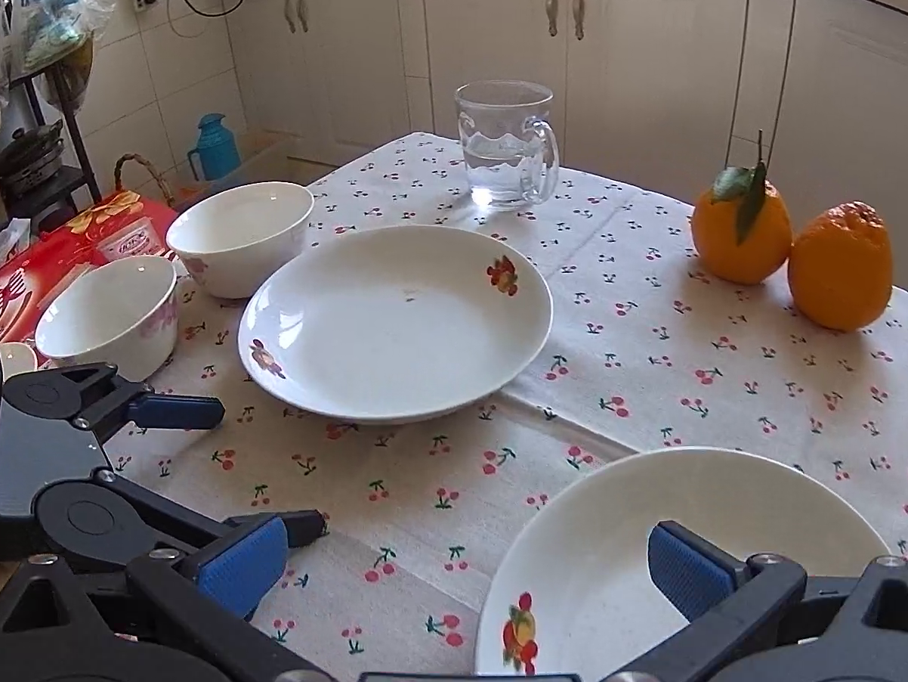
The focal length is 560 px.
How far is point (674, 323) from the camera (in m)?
0.349
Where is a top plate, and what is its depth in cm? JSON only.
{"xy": [406, 321], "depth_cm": 35.5}
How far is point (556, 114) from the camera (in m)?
1.135
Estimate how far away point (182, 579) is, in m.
0.084
